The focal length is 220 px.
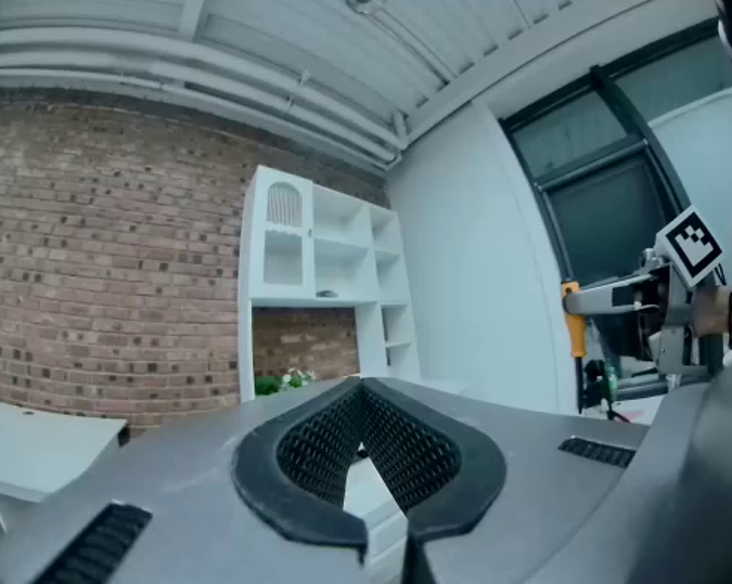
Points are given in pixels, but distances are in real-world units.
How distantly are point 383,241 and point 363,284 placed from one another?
451 millimetres

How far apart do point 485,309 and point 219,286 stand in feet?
5.076

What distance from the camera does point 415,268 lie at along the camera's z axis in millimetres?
1779

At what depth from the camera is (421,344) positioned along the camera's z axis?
5.599 feet

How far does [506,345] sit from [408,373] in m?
0.631

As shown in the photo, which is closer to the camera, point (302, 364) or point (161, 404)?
point (161, 404)

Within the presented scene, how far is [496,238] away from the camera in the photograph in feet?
4.292

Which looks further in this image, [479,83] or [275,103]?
[479,83]

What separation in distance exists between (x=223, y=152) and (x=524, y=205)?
1.897 meters

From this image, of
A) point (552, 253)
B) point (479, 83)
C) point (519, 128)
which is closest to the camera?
point (552, 253)

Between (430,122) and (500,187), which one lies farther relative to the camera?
(430,122)

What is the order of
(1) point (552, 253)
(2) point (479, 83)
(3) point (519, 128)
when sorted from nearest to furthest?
(1) point (552, 253), (2) point (479, 83), (3) point (519, 128)

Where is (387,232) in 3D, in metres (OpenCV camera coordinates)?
(0.161, -0.434, 1.602)

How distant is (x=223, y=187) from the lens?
42.39 inches

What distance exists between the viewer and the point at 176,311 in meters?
0.858

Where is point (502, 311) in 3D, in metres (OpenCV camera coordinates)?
(0.834, 0.131, 1.282)

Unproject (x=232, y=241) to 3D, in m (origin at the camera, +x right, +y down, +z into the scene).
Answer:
(-0.722, -0.264, 1.084)

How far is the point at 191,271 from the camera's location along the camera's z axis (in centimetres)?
92.5

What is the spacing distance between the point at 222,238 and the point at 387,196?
5.037 feet

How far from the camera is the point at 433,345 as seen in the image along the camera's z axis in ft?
5.345

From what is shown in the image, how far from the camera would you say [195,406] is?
83.9cm

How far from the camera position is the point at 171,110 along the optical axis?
0.859 metres

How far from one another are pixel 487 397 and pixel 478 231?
1.086m
